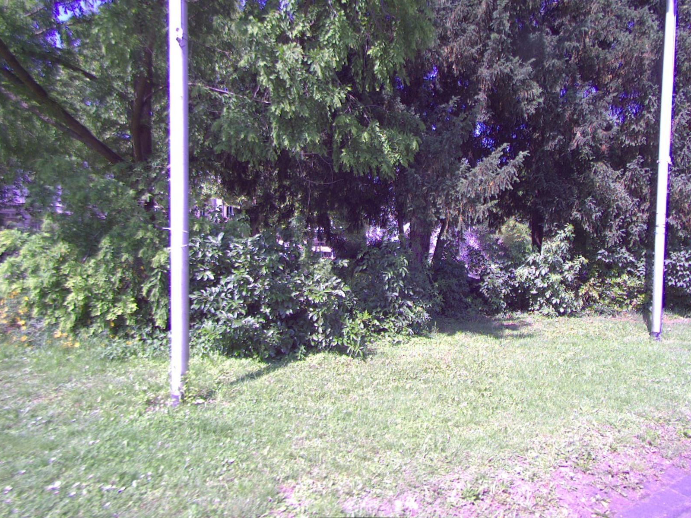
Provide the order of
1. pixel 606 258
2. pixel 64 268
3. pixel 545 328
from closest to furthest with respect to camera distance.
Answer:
pixel 64 268 < pixel 545 328 < pixel 606 258

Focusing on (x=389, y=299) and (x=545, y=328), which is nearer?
(x=389, y=299)

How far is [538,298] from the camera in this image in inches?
383

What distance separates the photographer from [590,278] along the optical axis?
388 inches

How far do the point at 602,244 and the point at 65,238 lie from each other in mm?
10502

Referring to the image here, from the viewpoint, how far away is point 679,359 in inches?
207

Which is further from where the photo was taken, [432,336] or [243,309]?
[432,336]

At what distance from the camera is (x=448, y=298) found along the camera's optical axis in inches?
393

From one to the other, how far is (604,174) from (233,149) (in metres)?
8.33

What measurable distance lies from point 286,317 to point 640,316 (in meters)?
8.17

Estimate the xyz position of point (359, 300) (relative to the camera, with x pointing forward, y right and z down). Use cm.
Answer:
(685, 23, 64)

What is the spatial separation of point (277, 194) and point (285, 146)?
7296mm

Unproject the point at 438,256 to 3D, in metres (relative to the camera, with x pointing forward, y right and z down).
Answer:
(10.92, 2.42, -0.06)

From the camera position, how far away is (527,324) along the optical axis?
8175 millimetres

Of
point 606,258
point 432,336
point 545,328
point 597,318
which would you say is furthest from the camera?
point 606,258

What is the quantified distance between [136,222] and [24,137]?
10.1 metres

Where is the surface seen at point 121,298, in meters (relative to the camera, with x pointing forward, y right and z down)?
(5.17, -2.66, 0.46)

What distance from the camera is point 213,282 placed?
203 inches

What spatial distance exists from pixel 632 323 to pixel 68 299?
9750mm

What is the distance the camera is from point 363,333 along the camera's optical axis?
6.57 metres

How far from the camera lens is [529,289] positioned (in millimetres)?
9882

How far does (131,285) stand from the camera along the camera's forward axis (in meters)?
5.27

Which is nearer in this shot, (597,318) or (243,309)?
(243,309)
